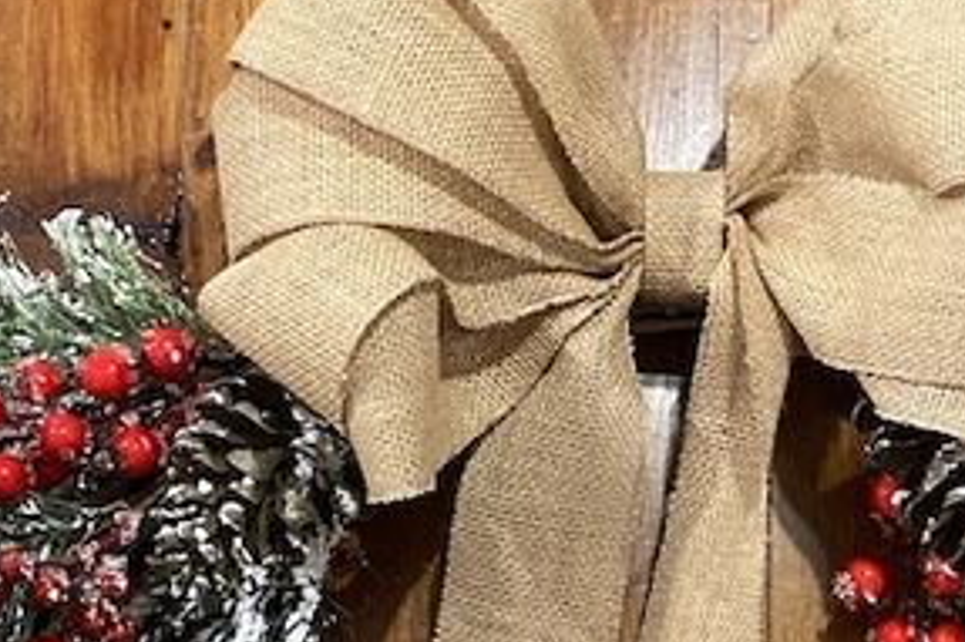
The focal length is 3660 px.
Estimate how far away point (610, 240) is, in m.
1.067
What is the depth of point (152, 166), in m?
1.113
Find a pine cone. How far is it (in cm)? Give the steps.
Pixel: (247, 489)
Opposite edges: (156, 596), (311, 411)
Apparent span = √((311 - 156)² + (596 - 411)²) = 241 px
True span ≈ 6.9 cm
Distance from the camera = focal length · true span / apparent span = 3660 · 6.9 / 241 = 104.8 cm
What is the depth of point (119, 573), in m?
1.020
